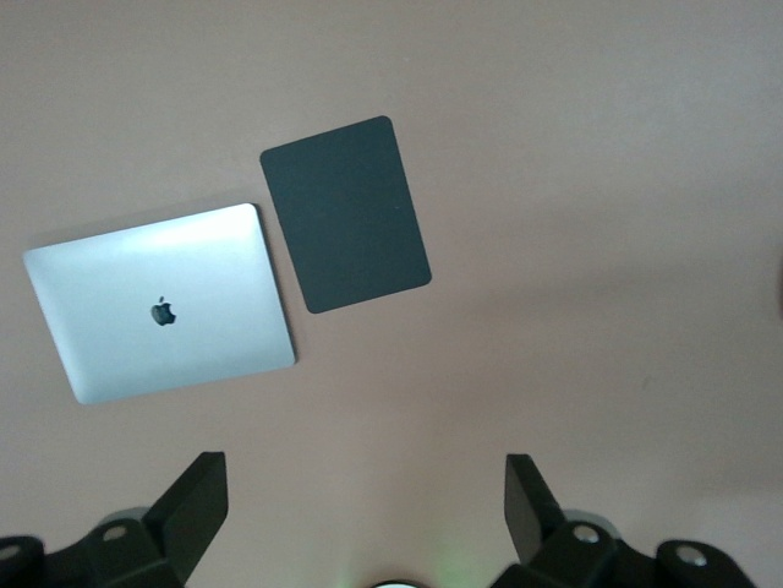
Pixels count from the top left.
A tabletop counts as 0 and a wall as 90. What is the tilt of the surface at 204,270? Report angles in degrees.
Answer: 1
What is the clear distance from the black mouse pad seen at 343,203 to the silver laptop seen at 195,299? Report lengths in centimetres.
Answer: 2
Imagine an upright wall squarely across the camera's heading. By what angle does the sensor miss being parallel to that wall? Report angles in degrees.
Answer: 78
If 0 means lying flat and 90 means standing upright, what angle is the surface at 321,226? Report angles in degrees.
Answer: 0
